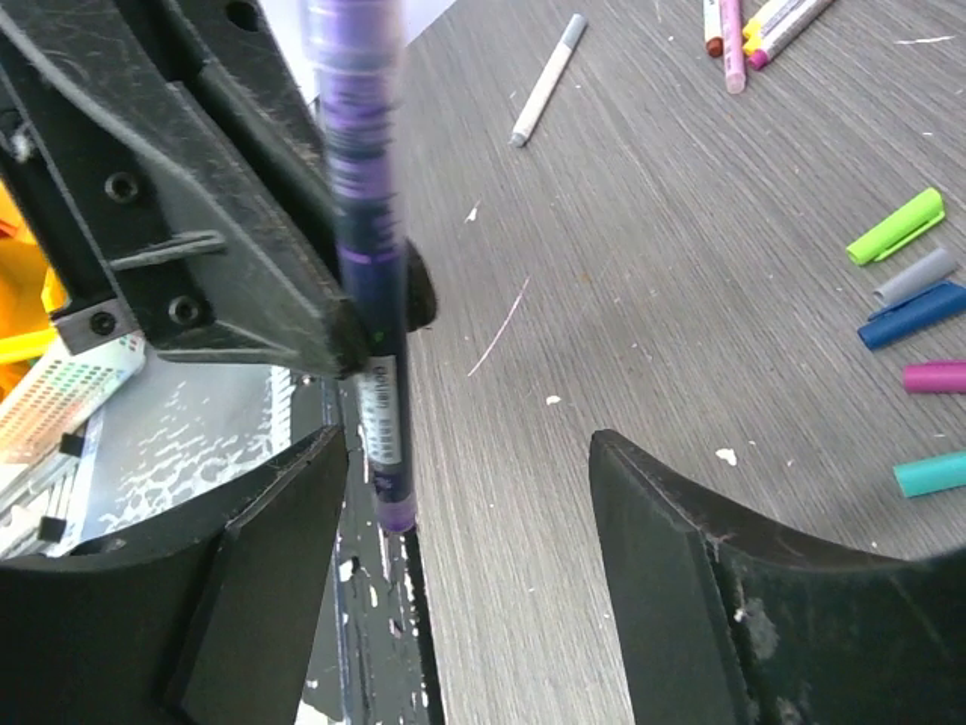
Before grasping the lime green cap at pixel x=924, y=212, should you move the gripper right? Yes
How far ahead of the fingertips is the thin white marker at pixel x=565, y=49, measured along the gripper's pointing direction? Approximately 41.9 cm.
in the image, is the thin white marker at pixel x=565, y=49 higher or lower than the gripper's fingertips Higher.
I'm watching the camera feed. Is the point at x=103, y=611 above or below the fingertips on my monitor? Below.
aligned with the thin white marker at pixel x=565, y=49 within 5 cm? No
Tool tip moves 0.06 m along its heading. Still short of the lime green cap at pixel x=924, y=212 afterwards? Yes
